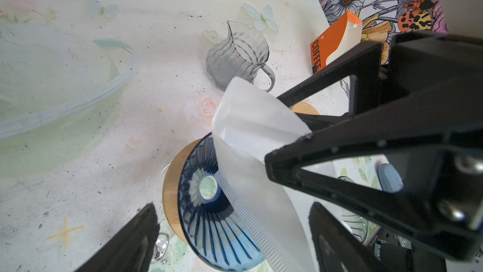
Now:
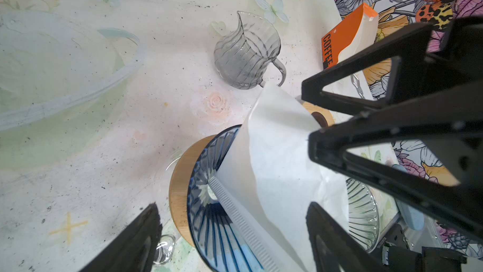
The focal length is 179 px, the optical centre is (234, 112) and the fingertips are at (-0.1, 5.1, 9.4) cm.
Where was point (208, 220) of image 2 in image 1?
[198, 216]
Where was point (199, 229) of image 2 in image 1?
[189, 222]
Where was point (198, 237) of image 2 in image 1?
[188, 229]
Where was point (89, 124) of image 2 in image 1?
[85, 131]
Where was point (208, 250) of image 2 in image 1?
[197, 241]
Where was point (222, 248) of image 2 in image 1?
[212, 242]
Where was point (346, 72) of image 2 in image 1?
[322, 85]
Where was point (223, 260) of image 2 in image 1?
[211, 250]
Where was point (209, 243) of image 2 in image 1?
[199, 236]
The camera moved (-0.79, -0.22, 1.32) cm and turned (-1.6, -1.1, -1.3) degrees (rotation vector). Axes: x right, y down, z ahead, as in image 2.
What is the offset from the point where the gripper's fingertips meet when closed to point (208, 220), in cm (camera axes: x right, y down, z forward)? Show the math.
Same point in image 1: (198, 216)
Lens distortion: small
Corrected for the turn = (198, 216) rotated by (1.6, 1.1, 1.3) degrees = (200, 208)
Disparity in y = 208 − 220 = -12 px
Pixels from centre = 208 − 112 = 96 px
Depth = (focal length × move down − pixels from centre × move ahead) ÷ disparity = (179 × (-0.22) − 96 × 1.32) ÷ (-12) = (-39.38 − 126.72) ÷ (-12) = -166.1 ÷ (-12) = 13.8 cm
Right of the camera ≈ -2.0 cm
Down from the camera ≈ 7.8 cm
Offset = (right, down, depth) − fingertips = (-2.0, 7.8, 13.8) − (-0.1, 5.1, 9.4) = (-1.9, 2.7, 4.4) cm
Between the fingers? no
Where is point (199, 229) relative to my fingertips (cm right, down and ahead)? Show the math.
Same point in image 1: (189, 222)
Lens distortion: small
Corrected for the turn = (189, 222) rotated by (1.6, 1.1, 1.3) degrees = (191, 214)
Disparity in y = 214 − 229 = -15 px
Pixels from centre = 214 − 112 = 102 px
Depth = (focal length × move down − pixels from centre × move ahead) ÷ disparity = (179 × (-0.22) − 102 × 1.32) ÷ (-15) = (-39.38 − 134.64) ÷ (-15) = -174.02 ÷ (-15) = 11.6 cm
Right of the camera ≈ -2.3 cm
Down from the camera ≈ 7.1 cm
Offset = (right, down, depth) − fingertips = (-2.3, 7.1, 11.6) − (-0.1, 5.1, 9.4) = (-2.2, 2.0, 2.2) cm
Between the fingers? no
